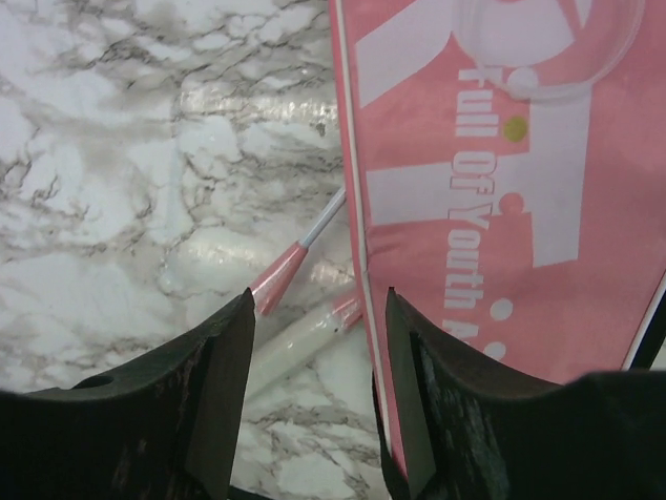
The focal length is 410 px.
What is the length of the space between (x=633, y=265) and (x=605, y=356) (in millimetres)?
50

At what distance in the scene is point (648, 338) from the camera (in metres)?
0.204

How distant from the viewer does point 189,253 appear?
285mm

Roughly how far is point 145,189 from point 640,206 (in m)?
0.287

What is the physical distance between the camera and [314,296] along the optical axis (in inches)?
10.61

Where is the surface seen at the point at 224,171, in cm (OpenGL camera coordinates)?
(-7.0, 5.0, -26.6)

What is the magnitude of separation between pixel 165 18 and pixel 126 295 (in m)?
0.191

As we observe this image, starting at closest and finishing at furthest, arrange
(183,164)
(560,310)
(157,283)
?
1. (560,310)
2. (183,164)
3. (157,283)

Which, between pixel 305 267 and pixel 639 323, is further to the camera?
pixel 305 267

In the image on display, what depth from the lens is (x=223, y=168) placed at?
0.266 metres

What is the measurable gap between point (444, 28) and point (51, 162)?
0.279m

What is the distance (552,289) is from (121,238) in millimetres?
278

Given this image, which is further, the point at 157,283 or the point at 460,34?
the point at 157,283

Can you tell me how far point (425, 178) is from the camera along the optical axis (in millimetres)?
198

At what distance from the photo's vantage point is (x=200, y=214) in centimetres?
27.6

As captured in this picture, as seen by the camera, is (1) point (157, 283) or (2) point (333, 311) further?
(1) point (157, 283)

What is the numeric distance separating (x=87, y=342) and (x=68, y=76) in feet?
0.648

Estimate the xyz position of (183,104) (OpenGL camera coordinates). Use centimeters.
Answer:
(-9.6, 9.3, -26.3)

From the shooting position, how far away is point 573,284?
200mm

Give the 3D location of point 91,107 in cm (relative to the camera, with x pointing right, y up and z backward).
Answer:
(-16.4, 9.7, -27.9)

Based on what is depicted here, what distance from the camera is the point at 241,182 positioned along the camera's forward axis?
0.868 feet

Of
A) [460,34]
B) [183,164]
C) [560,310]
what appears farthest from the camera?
[183,164]

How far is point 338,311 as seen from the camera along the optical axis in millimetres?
242
